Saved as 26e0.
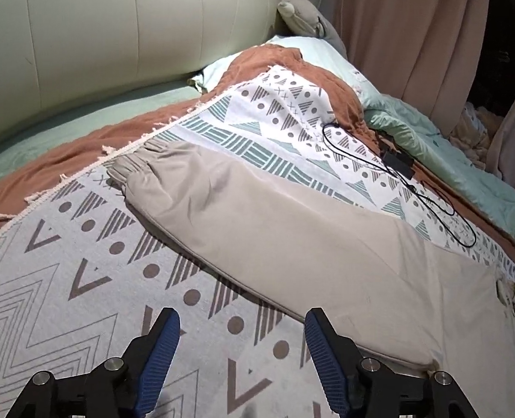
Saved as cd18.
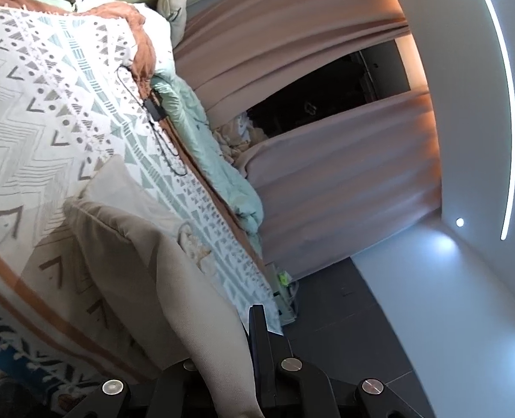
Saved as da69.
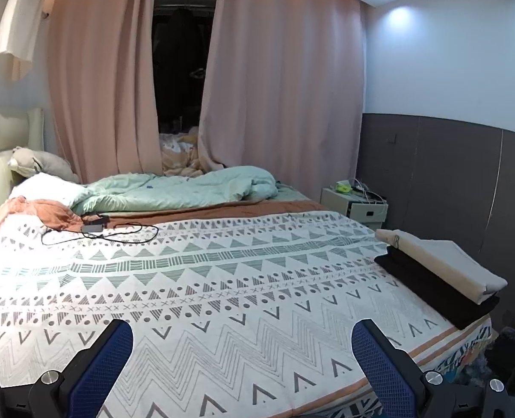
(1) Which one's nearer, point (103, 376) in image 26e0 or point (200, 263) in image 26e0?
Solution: That's point (103, 376) in image 26e0.
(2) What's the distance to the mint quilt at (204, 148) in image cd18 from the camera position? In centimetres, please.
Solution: The mint quilt at (204, 148) in image cd18 sits about 139.8 cm away.
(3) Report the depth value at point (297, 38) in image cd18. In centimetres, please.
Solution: Depth: 147.2 cm.
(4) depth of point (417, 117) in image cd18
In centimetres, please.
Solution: Roughly 187.7 cm.
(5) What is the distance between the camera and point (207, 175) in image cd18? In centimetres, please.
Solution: 130.5 cm, roughly.
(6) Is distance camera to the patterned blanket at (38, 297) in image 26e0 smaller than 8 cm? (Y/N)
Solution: N.
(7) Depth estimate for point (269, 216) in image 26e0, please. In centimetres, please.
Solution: I'd say 32.2 cm.
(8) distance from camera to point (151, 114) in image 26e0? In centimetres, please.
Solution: 44.5 cm.
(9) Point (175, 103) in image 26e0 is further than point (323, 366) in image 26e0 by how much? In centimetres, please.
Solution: 42.9 cm more distance.
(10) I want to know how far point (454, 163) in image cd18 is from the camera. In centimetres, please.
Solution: 174.3 cm.
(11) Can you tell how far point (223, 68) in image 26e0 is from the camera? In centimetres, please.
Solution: 64.5 cm or so.
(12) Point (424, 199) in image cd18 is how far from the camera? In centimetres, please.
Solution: Point (424, 199) in image cd18 sits about 219.9 cm away.
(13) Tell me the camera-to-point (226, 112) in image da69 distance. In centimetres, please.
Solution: Around 170.6 cm.
